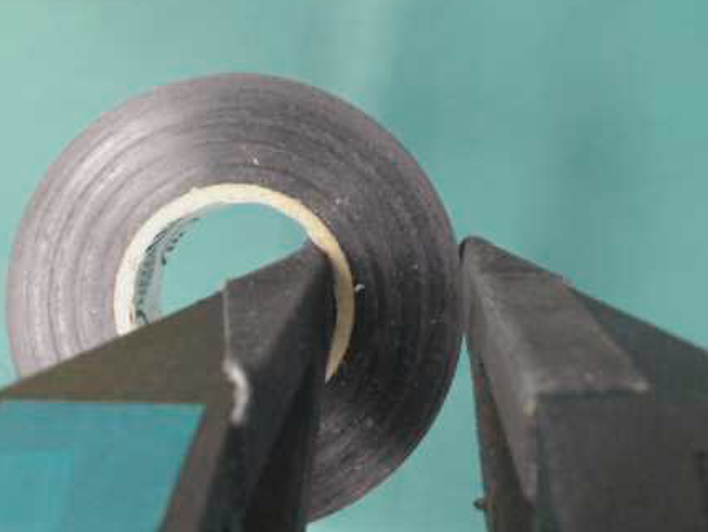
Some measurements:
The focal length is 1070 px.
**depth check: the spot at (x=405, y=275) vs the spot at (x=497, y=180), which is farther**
spot at (x=497, y=180)

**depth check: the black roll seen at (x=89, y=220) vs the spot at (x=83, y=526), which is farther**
black roll seen at (x=89, y=220)

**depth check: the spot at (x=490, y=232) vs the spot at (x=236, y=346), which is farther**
spot at (x=490, y=232)

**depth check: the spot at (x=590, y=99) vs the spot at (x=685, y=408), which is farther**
spot at (x=590, y=99)

